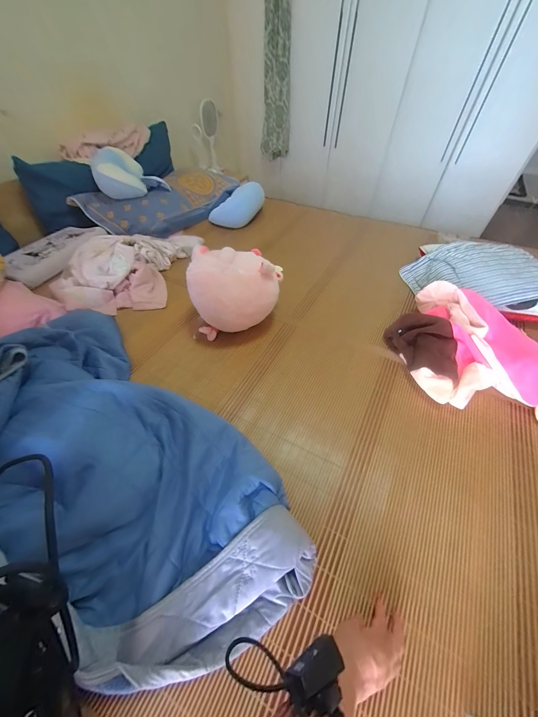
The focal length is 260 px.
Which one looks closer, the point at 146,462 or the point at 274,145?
the point at 146,462

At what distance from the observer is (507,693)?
367 millimetres

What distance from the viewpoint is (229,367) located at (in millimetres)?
738

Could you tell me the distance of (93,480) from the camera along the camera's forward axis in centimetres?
48.0

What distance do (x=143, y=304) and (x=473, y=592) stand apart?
107.6 centimetres

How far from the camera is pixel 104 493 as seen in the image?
1.562ft

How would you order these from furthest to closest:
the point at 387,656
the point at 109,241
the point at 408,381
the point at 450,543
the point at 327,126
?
the point at 327,126, the point at 109,241, the point at 408,381, the point at 450,543, the point at 387,656

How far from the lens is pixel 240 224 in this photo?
1327mm

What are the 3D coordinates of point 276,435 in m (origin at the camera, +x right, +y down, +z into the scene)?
(0.018, 0.184, 0.617)

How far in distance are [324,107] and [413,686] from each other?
2680 millimetres

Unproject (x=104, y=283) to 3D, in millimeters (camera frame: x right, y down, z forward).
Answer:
(-560, -255, 886)

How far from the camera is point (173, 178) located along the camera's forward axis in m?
1.344

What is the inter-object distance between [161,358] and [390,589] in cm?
73.2

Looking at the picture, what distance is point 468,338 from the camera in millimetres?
682

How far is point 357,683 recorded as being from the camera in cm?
32.9

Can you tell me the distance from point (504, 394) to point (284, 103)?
221.6cm

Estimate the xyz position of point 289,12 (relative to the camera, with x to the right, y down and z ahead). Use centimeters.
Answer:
(12.3, -210.6, 158.0)

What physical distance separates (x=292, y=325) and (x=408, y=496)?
0.532 meters

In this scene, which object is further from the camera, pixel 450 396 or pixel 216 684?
pixel 450 396

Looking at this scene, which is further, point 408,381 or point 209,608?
point 408,381

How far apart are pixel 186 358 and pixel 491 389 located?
0.825 metres

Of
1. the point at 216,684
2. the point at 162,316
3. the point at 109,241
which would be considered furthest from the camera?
the point at 109,241

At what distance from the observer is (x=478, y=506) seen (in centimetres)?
50.8
